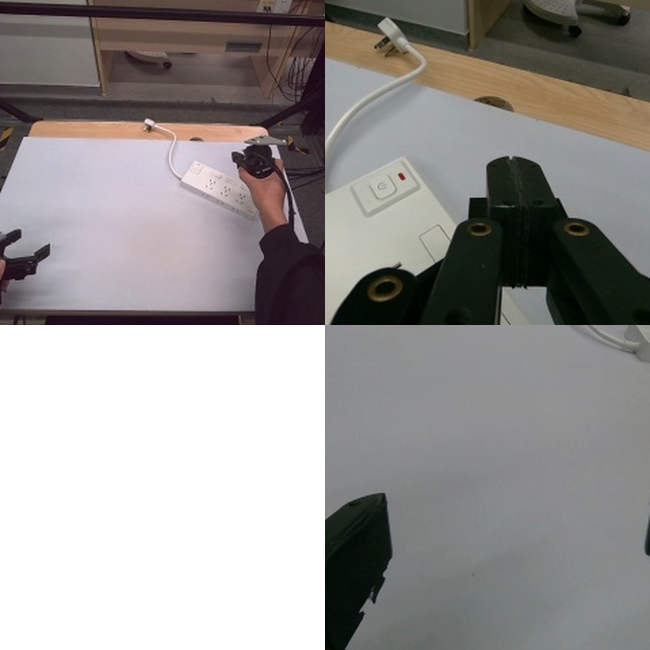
Estimate the camera's range to the power strip seen at (362, 237). In inches, please. Leave out the unit. 6.6
What's the camera depth reading for the surface at (440, 231)? In inches, please. Leave out the unit. 6.8
Is the surface at (580, 87) set back farther from the camera than the surface at (393, 175)? Yes
Is the surface at (629, 236) nearer to the camera than the surface at (451, 50), or the other way round? surface at (629, 236)
How far does the surface at (368, 194) lie from the point of view of this shot? In inches, please. Leave out the unit. 7.3
